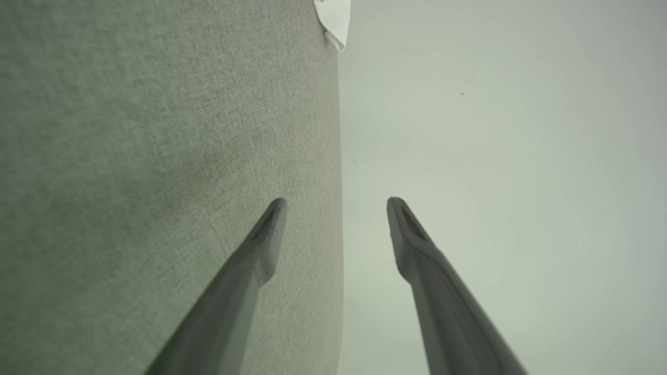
Seen from the camera, the point at [399, 217] lies at a depth of 9.0 cm.
The distance from the camera to the point at [431, 311] is 6.3 cm.
The camera sees the point at [448, 345] at a depth of 5.6 cm.
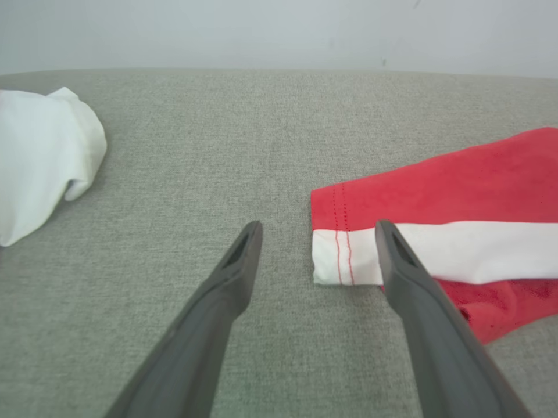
Seen from the camera, the point at [340, 339] lies at a depth of 11.7 cm.
The distance from the camera to the point at [129, 298] is 13.1 cm.
The camera sees the point at [403, 257] at a depth of 8.5 cm.
